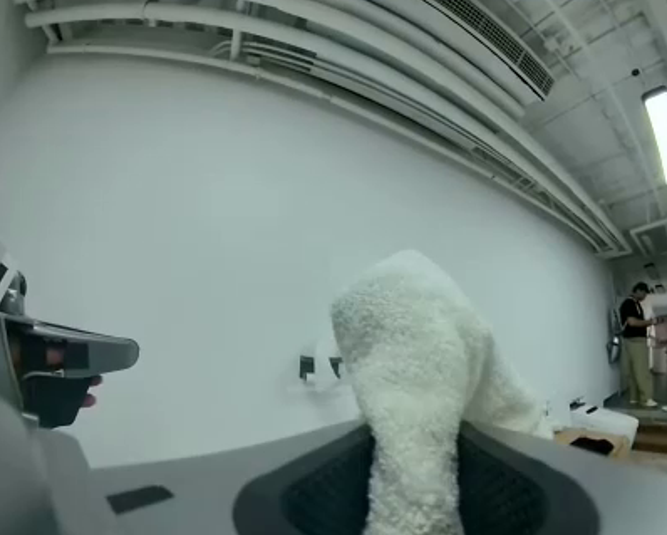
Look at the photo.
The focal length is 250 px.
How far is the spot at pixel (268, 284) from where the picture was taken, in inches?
Around 43.0 in.
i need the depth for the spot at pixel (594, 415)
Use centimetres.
Around 121.6 cm.
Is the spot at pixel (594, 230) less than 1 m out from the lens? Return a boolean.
False
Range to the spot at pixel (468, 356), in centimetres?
Around 9.2 cm.
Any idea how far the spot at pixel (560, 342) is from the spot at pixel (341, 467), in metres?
Around 2.664 m.
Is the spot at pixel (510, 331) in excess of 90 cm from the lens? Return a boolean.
True
